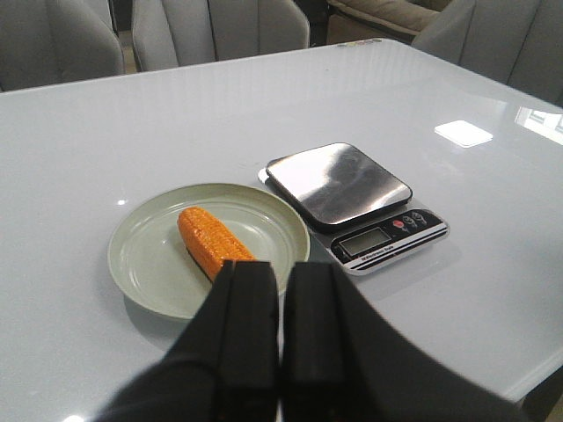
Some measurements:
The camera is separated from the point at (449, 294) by 43.2 centimeters.
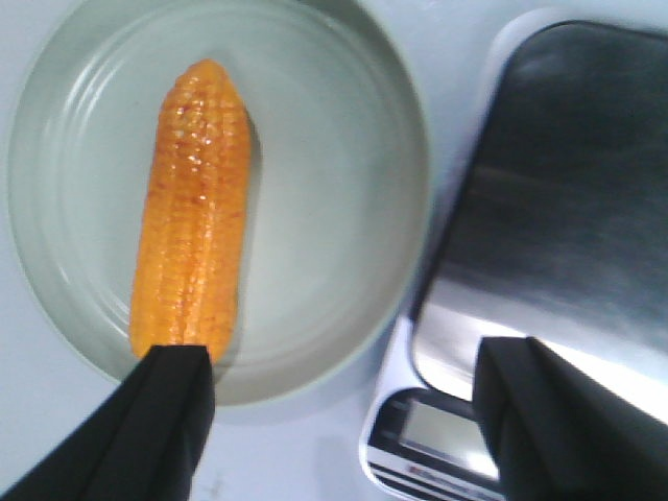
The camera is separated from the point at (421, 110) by 19.6 centimeters.
